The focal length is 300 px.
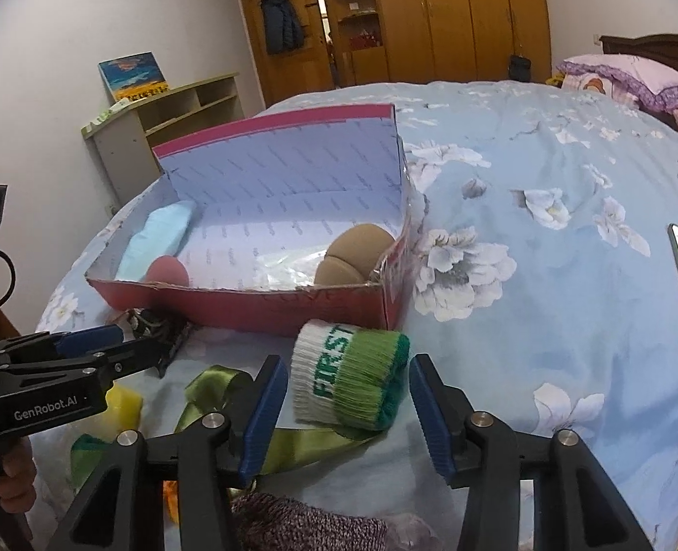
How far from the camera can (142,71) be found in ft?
4.141

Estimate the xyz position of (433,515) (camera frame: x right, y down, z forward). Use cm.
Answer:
(4.1, 10.5, 9.8)

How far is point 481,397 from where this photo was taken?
127 millimetres

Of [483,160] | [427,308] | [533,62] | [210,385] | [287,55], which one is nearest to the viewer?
[210,385]

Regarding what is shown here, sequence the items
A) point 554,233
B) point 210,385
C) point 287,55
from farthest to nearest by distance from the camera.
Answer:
point 287,55 → point 554,233 → point 210,385

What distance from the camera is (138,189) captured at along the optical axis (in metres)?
1.246

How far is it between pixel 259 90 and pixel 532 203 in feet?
11.801

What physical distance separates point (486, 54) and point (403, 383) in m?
3.048

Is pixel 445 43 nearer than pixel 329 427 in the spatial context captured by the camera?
No

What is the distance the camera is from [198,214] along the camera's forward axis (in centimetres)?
32.4

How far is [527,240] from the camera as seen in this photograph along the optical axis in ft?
0.618

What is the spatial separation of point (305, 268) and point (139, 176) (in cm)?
146.5

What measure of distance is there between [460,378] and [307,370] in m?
0.077

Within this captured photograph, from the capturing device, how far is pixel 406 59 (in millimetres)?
2189

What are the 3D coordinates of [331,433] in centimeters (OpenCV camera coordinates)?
(-0.4, 6.9, 12.0)

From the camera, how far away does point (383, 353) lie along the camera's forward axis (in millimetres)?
136

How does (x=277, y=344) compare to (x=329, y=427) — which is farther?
(x=277, y=344)

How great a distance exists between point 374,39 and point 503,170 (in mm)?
2978

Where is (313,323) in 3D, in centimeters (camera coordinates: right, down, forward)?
(-1.3, 2.5, 15.4)

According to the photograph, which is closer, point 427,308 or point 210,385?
point 210,385

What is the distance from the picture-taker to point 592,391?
0.111m

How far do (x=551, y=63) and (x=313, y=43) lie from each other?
2.391 metres

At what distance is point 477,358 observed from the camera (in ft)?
0.480
